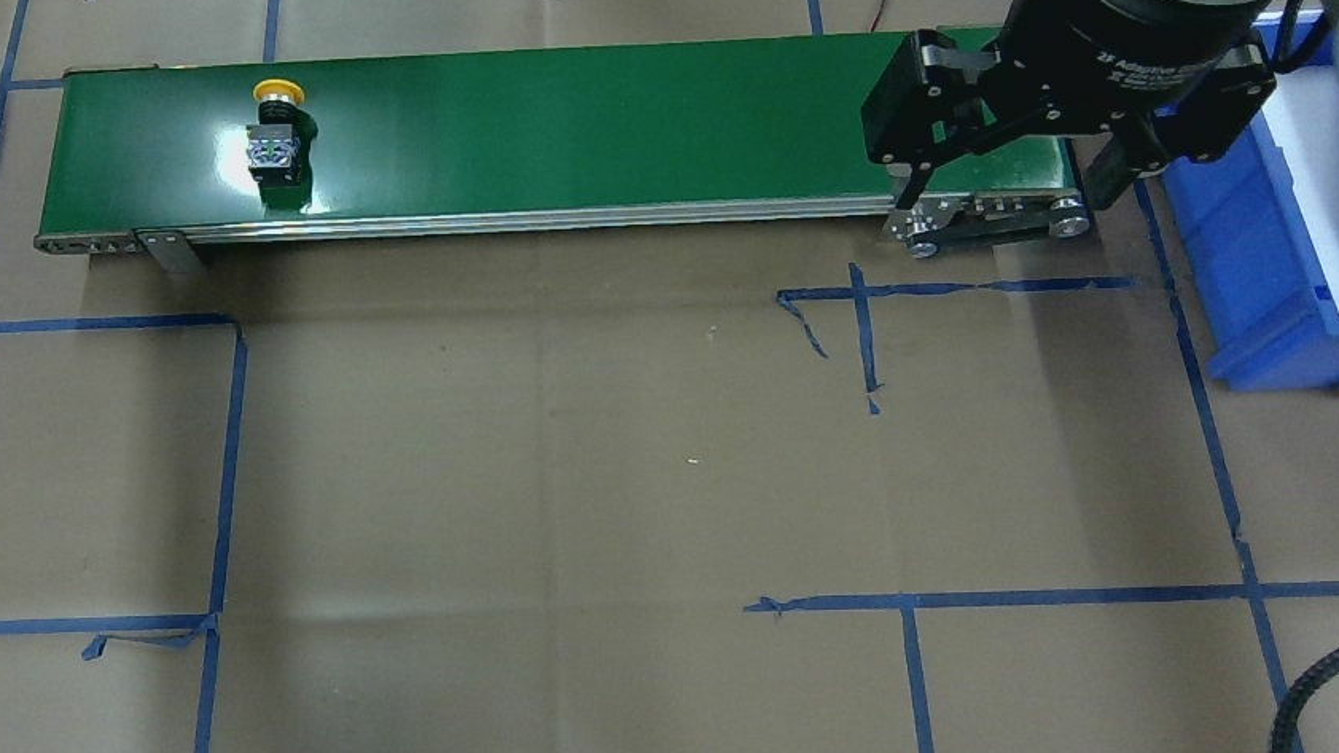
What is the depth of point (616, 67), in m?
0.895
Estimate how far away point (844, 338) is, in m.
0.862
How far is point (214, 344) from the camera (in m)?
0.889
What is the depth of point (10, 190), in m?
0.954
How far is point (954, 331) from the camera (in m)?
0.862
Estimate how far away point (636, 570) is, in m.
0.797
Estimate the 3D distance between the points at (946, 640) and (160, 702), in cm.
54.6
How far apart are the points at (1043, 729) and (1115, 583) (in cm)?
11.6
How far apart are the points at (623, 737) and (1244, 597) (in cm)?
44.0
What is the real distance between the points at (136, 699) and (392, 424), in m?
0.263
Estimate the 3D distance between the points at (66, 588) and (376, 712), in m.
0.246
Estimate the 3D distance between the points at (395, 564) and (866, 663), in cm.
33.6
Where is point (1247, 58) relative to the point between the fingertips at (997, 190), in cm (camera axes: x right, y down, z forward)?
5.8, -4.1, -9.5
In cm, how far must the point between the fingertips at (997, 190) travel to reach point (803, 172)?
31.1
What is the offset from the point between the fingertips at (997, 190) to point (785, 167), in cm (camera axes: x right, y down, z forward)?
-2.9, -5.4, 30.8
